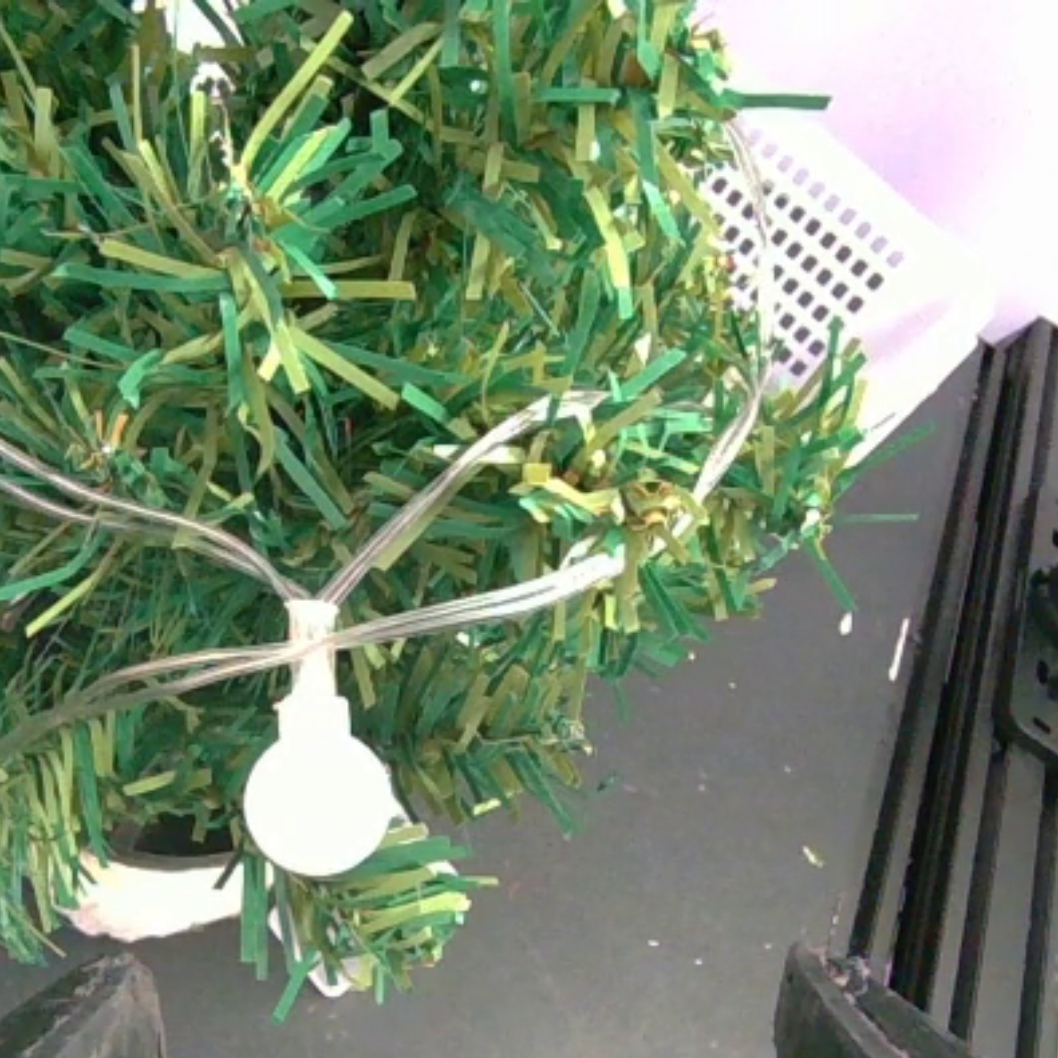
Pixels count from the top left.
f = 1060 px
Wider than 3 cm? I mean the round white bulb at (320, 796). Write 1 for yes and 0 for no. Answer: 0
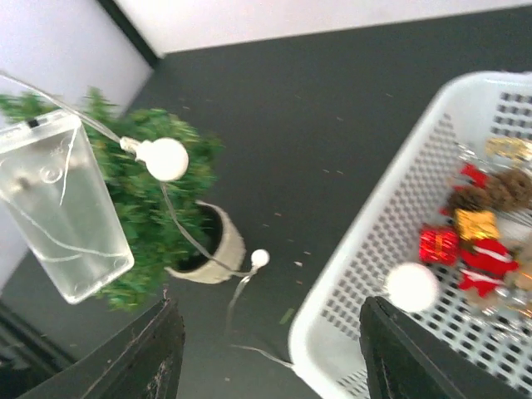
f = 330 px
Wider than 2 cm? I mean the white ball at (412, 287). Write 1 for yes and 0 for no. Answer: 1
